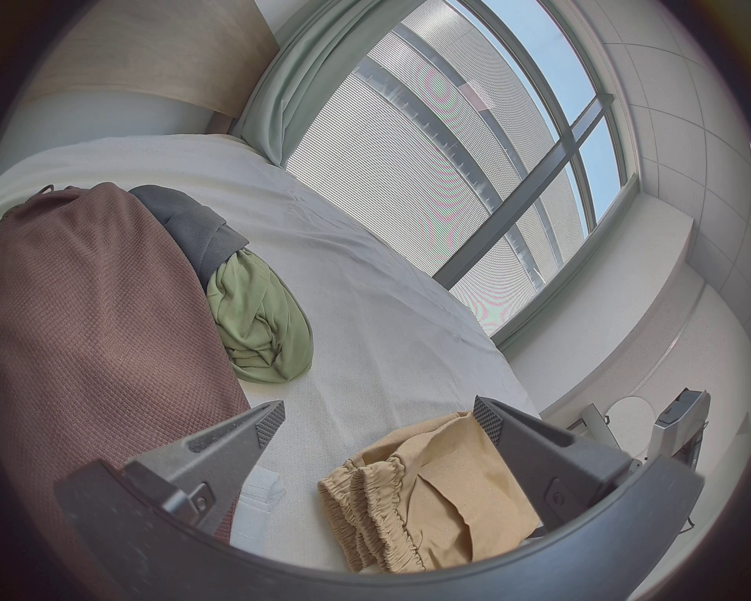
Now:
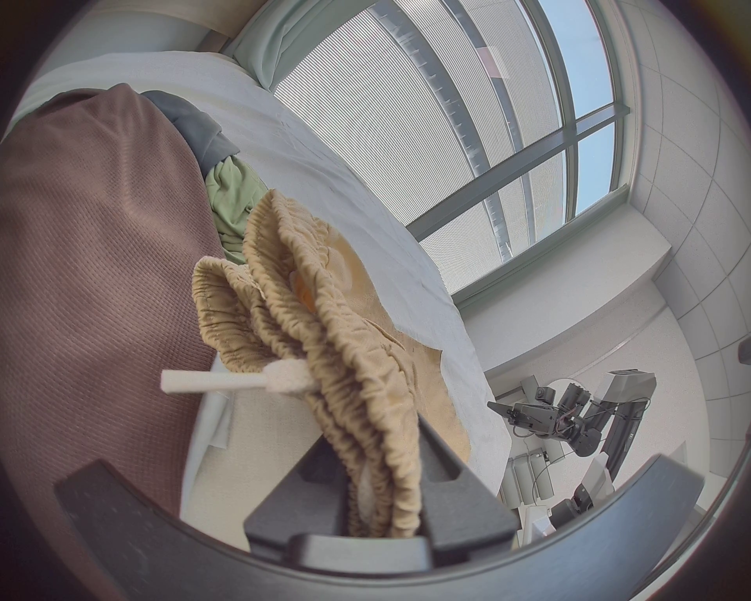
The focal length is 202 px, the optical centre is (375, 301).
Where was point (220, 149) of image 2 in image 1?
[222, 248]
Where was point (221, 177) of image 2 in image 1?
[224, 282]
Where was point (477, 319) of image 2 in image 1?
[523, 357]
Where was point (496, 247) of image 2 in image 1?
[526, 276]
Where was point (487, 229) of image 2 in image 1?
[513, 260]
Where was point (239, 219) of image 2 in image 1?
[250, 331]
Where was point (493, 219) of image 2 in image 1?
[516, 247]
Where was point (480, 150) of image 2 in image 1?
[487, 184]
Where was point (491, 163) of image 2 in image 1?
[501, 195]
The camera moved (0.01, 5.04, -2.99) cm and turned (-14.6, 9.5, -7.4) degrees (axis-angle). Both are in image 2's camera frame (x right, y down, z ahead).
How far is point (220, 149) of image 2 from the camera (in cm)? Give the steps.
Same point in image 1: (222, 248)
Lens distortion: too large to triangulate
Estimated depth ≈ 14.5 cm
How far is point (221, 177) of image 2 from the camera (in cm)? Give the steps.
Same point in image 1: (224, 282)
Lens distortion: too large to triangulate
Estimated depth ≈ 14.4 cm
